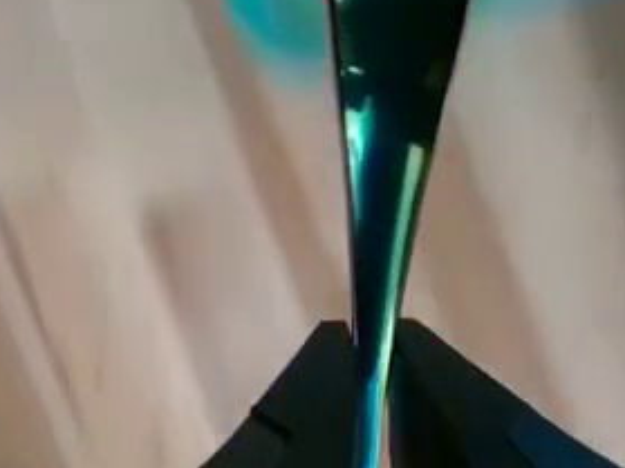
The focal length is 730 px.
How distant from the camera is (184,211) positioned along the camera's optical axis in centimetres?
25.2

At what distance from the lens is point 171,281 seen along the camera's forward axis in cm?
25.6

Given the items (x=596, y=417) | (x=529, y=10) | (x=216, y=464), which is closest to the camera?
(x=216, y=464)

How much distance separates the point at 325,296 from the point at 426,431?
0.18 meters

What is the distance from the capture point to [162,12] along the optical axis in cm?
24.2

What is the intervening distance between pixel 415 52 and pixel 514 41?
177 millimetres

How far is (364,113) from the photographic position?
80 millimetres

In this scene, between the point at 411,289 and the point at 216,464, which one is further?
the point at 411,289

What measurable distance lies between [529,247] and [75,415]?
173 millimetres

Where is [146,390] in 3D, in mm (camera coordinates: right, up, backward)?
(-60, -56, -262)

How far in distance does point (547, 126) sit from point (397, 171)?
0.18 meters

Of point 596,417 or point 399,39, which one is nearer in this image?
point 399,39

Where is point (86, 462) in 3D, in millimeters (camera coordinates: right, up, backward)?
(-83, -84, -266)

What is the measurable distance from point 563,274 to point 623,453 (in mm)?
70

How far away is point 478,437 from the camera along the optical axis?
0.228 feet

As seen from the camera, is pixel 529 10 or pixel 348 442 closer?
pixel 348 442

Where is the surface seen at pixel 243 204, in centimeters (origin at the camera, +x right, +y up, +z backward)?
(-2.4, 1.0, -25.1)

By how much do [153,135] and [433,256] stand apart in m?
0.10

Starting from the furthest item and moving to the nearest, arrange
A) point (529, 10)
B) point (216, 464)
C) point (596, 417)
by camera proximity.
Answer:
point (596, 417)
point (529, 10)
point (216, 464)

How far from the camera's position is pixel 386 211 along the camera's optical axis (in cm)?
8.7

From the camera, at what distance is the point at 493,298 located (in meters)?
0.26

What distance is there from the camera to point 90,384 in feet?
0.86

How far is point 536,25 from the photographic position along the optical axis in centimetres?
23.9
